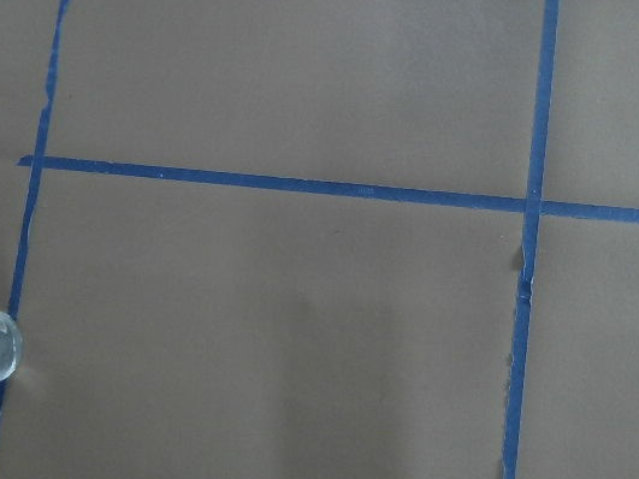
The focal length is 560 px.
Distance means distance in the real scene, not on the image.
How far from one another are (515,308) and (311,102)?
219 mm

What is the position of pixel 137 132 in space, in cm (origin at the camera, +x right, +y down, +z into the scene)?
(-14.9, -8.8, 46.1)

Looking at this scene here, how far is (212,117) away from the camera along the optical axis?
45.0 centimetres

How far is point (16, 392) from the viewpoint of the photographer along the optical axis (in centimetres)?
46.4

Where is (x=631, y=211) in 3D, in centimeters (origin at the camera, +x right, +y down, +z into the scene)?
(22.0, -2.0, 38.6)

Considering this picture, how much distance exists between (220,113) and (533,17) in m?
0.252

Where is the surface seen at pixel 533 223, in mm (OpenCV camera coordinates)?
(155, -12, 397)

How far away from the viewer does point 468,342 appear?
0.400 metres

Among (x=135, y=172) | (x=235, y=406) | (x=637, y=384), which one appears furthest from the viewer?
(x=135, y=172)

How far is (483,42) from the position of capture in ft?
1.356

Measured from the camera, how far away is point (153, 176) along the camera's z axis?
45.6cm

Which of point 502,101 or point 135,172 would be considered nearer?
point 502,101

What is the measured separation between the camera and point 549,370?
389 mm

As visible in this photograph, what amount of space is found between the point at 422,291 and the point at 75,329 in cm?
28.0

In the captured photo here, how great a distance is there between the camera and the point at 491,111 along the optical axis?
409 mm

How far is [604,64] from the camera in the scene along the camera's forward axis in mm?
396

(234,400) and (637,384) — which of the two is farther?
(234,400)

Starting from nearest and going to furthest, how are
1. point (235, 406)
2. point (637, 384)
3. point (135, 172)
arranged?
point (637, 384), point (235, 406), point (135, 172)

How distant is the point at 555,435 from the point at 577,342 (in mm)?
66

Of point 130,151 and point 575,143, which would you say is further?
point 130,151

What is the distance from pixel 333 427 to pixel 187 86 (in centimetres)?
29.3

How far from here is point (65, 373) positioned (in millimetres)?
457

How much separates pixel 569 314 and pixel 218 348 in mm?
261
